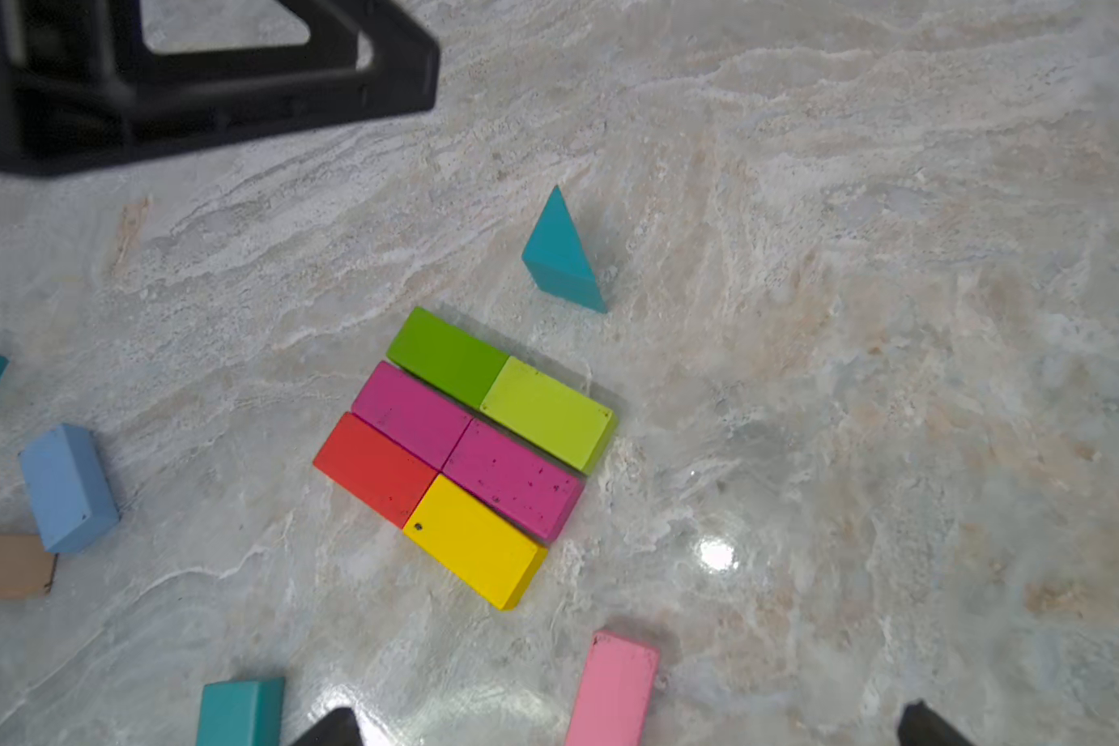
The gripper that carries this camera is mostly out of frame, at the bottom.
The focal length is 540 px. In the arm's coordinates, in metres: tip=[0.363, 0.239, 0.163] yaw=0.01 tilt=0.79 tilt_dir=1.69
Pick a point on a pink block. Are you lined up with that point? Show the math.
Pink block: pixel (606, 726)
Spot straight below the gripper: (679, 667)
Error right in the image: about -0.029 m
Error up in the image: about -0.021 m
Image right, in the arm's axes = (cos(yaw), sin(yaw)) = (cos(0.01), sin(0.01)) = (1.000, 0.010)
Image up, in the arm's axes = (-sin(yaw), cos(yaw)) = (-0.010, 1.000)
Move = error right * image right + error up * image up = -0.029 * (1.000, 0.010) + (-0.021) * (-0.010, 1.000) = (-0.029, -0.021) m
New position = tip + move = (0.363, 0.239) + (-0.029, -0.021) = (0.334, 0.218) m
Distance to move = sqrt((-0.029)^2 + (-0.021)^2) = 0.036 m
Lined up (within 0.02 m)? 0.036 >= 0.02, so no
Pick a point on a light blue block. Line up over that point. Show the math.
Light blue block: pixel (69, 486)
Spot straight below the gripper: (679, 667)
Error right in the image: about -0.315 m
Error up in the image: about 0.078 m
Image right, in the arm's axes = (cos(yaw), sin(yaw)) = (cos(0.01), sin(0.01)) = (1.000, 0.010)
Image up, in the arm's axes = (-sin(yaw), cos(yaw)) = (-0.010, 1.000)
Move = error right * image right + error up * image up = -0.315 * (1.000, 0.010) + 0.078 * (-0.010, 1.000) = (-0.316, 0.075) m
New position = tip + move = (0.363, 0.239) + (-0.316, 0.075) = (0.047, 0.314) m
Distance to move = sqrt((-0.316)^2 + 0.075^2) = 0.325 m
Already lined up (within 0.02 m)? 0.325 >= 0.02, so no
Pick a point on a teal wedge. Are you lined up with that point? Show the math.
Teal wedge: pixel (561, 262)
Spot straight below the gripper: (679, 667)
Error right in the image: about -0.053 m
Error up in the image: about 0.173 m
Image right, in the arm's axes = (cos(yaw), sin(yaw)) = (cos(0.01), sin(0.01)) = (1.000, 0.010)
Image up, in the arm's axes = (-sin(yaw), cos(yaw)) = (-0.010, 1.000)
Move = error right * image right + error up * image up = -0.053 * (1.000, 0.010) + 0.173 * (-0.010, 1.000) = (-0.055, 0.172) m
New position = tip + move = (0.363, 0.239) + (-0.055, 0.172) = (0.308, 0.411) m
Distance to move = sqrt((-0.055)^2 + 0.172^2) = 0.181 m
Lined up (within 0.02 m)? 0.181 >= 0.02, so no
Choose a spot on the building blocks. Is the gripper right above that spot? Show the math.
Building blocks: pixel (465, 453)
Spot straight below the gripper: (679, 667)
Error right in the image: about -0.099 m
Error up in the image: about 0.088 m
Image right, in the arm's axes = (cos(yaw), sin(yaw)) = (cos(0.01), sin(0.01)) = (1.000, 0.010)
Image up, in the arm's axes = (-sin(yaw), cos(yaw)) = (-0.010, 1.000)
Move = error right * image right + error up * image up = -0.099 * (1.000, 0.010) + 0.088 * (-0.010, 1.000) = (-0.100, 0.087) m
New position = tip + move = (0.363, 0.239) + (-0.100, 0.087) = (0.263, 0.326) m
Distance to move = sqrt((-0.100)^2 + 0.087^2) = 0.133 m
Lined up (within 0.02 m)? 0.133 >= 0.02, so no
